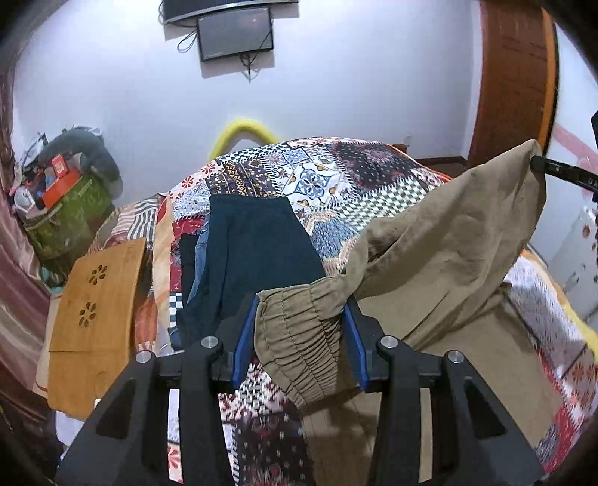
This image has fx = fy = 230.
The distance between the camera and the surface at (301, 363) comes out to 113 mm.
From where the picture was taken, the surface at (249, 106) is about 1183 mm away.
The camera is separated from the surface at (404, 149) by 1693 mm.
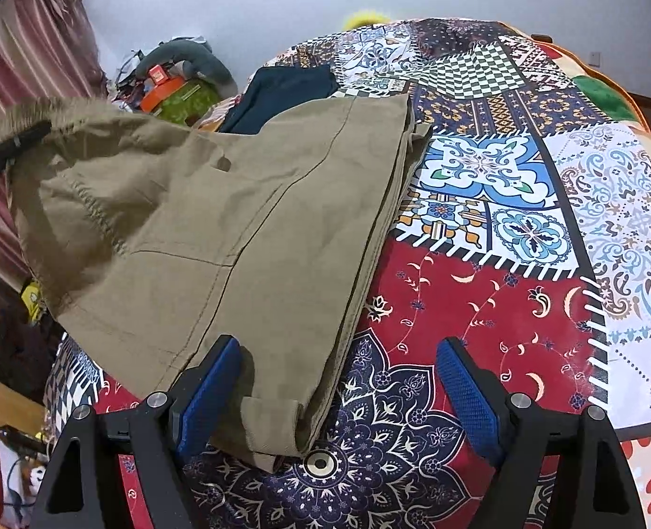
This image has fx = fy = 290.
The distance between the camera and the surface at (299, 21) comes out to 1144 mm.
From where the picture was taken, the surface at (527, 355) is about 116 mm away.
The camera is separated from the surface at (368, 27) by 632 mm.
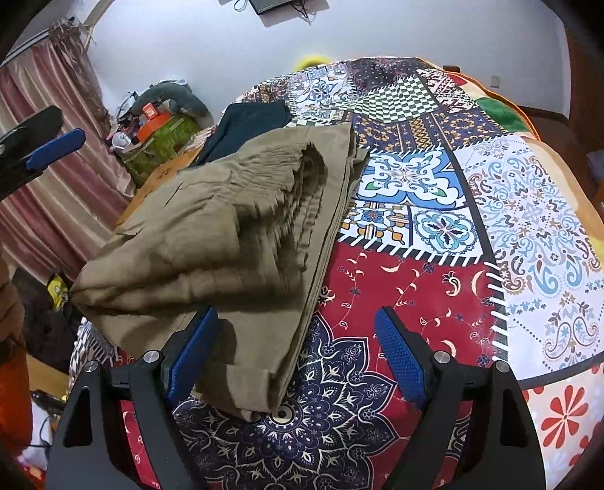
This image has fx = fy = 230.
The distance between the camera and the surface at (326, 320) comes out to 140 mm.
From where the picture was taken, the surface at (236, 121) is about 543 mm away.
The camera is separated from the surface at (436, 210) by 195 mm.
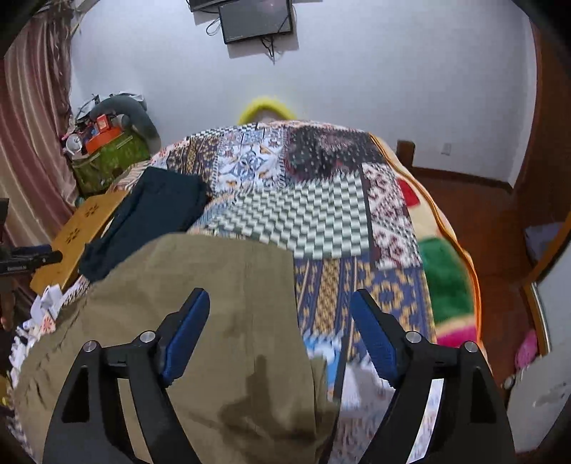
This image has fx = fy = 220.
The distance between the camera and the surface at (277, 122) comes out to 668 mm.
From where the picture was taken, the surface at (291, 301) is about 269 mm away.
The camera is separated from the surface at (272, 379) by 174 mm.
